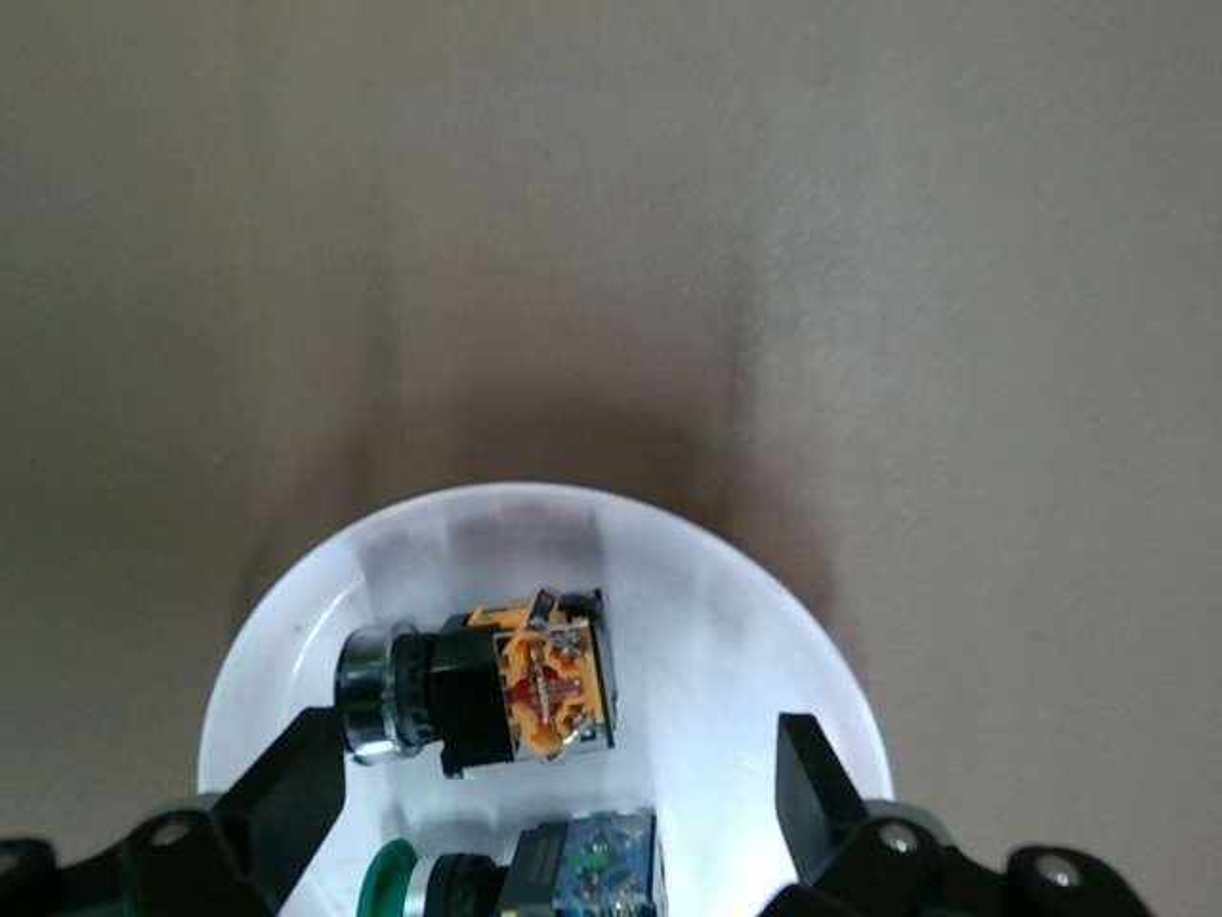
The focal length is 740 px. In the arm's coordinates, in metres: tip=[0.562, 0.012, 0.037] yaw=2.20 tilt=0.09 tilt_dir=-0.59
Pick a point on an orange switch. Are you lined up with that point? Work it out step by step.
Orange switch: at (487, 682)
Going straight down, the gripper lands at: (573, 707)
Gap right in the image ≈ -0.020 m
Gap up in the image ≈ 0.007 m
Image right, in the arm's axes = (cos(yaw), sin(yaw)) = (cos(2.20), sin(2.20)) = (-0.589, 0.808)
Image up, in the arm's axes = (-sin(yaw), cos(yaw)) = (-0.808, -0.589)
Move = gap right * image right + gap up * image up = -0.020 * (-0.589, 0.808) + 0.007 * (-0.808, -0.589) = (0.006, -0.020) m
Target = tip + move = (0.562, 0.012) + (0.006, -0.020) = (0.568, -0.008) m
Length of the move = sqrt(0.006^2 + (-0.020)^2) = 0.021 m
Lined up (within 0.02 m)? 0.021 >= 0.02, so no
